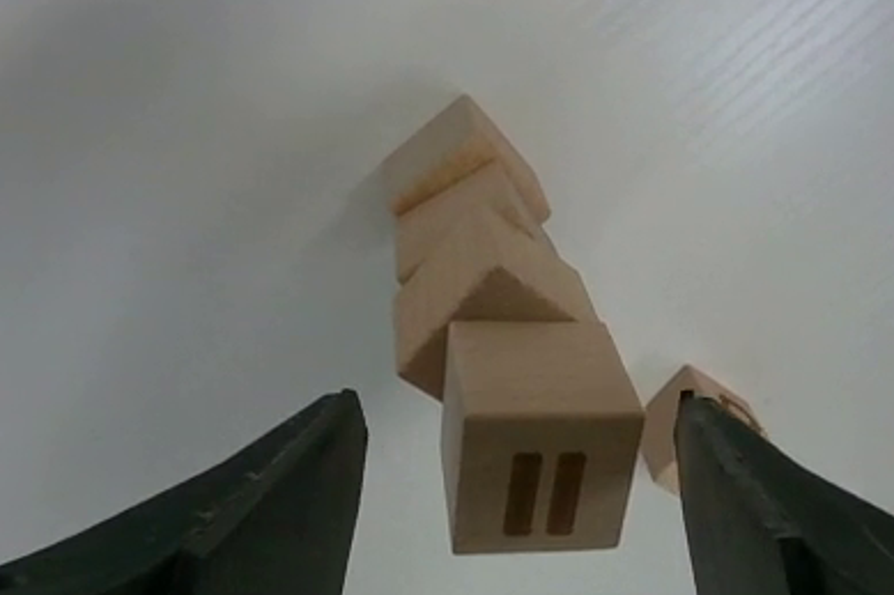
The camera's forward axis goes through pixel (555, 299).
What is the camera-relative position of the wood block tower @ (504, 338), in m, with the axes x forward, y right, z up? Answer: (0.158, -0.009, -0.007)
